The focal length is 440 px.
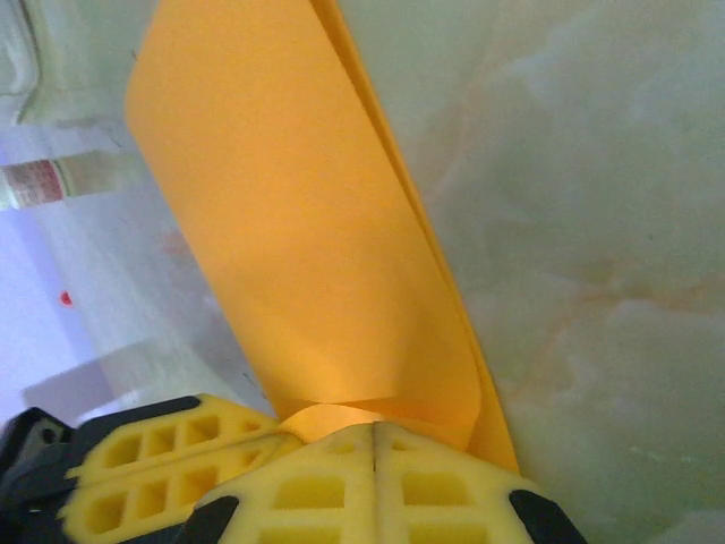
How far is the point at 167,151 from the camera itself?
13.3 centimetres

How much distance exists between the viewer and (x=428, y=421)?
0.089m

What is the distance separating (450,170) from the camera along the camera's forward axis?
0.065 meters

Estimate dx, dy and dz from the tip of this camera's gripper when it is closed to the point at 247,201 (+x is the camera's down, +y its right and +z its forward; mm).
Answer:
(-54, -31, 17)

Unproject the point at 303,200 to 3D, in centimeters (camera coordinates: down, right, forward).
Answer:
(-1.5, -1.3, 9.4)

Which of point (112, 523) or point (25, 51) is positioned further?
point (25, 51)

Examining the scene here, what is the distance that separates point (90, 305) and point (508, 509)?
48.0 centimetres

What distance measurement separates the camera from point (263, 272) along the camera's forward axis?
120 mm

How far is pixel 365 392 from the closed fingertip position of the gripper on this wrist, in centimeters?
1.4

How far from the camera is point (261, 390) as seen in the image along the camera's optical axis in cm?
15.8

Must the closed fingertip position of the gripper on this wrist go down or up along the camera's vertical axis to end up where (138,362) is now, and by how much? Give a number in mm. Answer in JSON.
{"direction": "down", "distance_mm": 33}

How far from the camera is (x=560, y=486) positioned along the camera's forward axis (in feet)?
0.232

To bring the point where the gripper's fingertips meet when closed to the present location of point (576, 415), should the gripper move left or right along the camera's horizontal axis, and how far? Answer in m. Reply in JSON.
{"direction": "right", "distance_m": 0.029}

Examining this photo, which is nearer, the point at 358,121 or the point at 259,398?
the point at 358,121

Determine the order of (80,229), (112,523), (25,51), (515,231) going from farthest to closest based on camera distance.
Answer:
(80,229), (25,51), (112,523), (515,231)

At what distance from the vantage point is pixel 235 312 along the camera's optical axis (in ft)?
0.477

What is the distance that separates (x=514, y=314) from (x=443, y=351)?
0.018 m

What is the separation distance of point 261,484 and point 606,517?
0.053 m

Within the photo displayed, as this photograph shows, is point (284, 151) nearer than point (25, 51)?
Yes

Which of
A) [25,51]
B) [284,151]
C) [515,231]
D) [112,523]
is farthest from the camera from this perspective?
[25,51]

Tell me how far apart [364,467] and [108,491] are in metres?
0.092

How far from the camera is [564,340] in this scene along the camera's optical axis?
6.1 centimetres

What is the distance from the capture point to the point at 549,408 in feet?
0.220

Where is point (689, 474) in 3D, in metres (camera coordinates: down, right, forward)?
(0.025, 0.041, 0.055)

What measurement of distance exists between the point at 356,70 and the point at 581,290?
49 millimetres

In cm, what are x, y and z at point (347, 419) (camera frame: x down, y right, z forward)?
(3.7, -0.5, 11.0)

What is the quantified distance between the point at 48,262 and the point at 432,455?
2.449 feet
